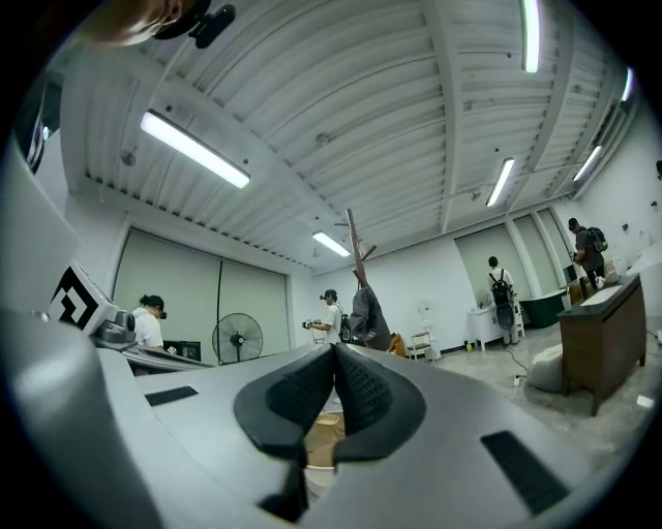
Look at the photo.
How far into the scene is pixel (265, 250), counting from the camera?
442 centimeters.
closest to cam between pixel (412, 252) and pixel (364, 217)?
Pixel (364, 217).
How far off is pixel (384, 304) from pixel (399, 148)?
428 centimeters.
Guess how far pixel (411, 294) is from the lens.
450 centimeters.
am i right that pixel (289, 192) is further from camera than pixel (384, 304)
Nope.
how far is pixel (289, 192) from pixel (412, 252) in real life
411 centimeters.
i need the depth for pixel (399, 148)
203 centimeters.
